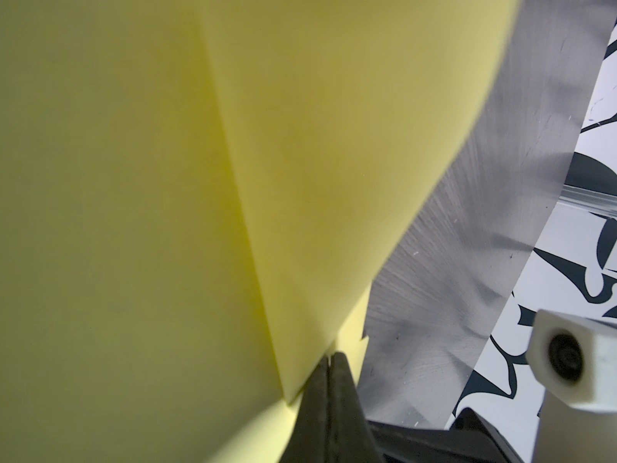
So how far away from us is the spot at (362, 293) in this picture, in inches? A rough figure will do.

The spot at (362, 293) is at a depth of 4 in.

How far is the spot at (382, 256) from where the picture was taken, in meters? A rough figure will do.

The z-distance from the camera to the spot at (382, 256) is 0.10 m.

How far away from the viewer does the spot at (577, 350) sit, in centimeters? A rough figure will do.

The spot at (577, 350) is at a depth of 11 cm.

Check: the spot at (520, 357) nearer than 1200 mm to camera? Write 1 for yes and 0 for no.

1

